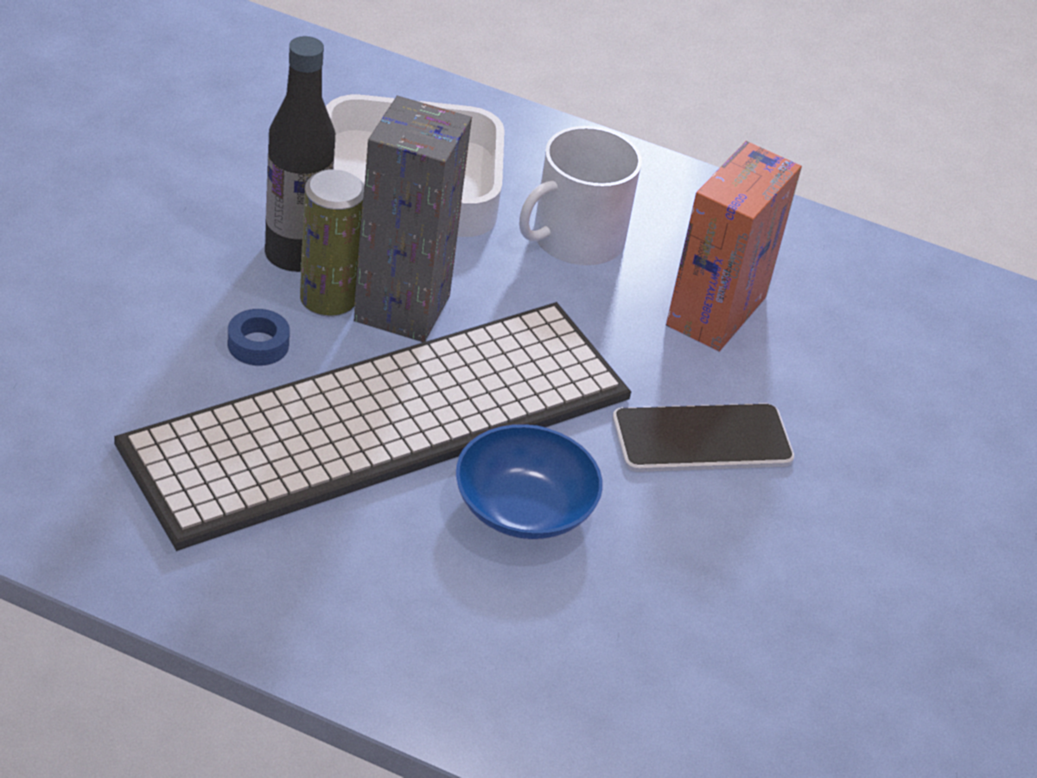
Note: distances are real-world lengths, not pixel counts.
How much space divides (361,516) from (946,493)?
1.685 ft

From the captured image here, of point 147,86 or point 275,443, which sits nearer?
point 275,443

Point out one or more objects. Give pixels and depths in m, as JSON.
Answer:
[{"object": "can", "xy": [331, 242], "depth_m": 1.714}, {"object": "mug", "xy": [582, 207], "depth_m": 1.826}]

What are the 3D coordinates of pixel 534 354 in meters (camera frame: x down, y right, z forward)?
(-0.031, 0.014, 1.750)

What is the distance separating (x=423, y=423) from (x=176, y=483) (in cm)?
21.9

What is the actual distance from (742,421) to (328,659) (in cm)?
45.2

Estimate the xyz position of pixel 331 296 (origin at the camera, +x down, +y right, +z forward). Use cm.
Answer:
(-8.3, -16.8, 175.8)

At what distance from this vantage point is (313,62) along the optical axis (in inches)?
66.04

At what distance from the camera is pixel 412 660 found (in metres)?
1.508

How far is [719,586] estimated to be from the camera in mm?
1600

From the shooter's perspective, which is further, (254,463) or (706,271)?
(706,271)

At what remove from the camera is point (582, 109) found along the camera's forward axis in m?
3.419

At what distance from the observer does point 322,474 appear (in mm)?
1615

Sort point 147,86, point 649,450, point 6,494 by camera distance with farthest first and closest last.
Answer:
point 147,86 → point 649,450 → point 6,494

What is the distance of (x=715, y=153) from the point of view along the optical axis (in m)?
3.371

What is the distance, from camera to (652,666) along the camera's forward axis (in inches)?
60.33

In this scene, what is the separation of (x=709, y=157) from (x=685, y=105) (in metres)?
0.152

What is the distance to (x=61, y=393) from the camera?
65.77 inches
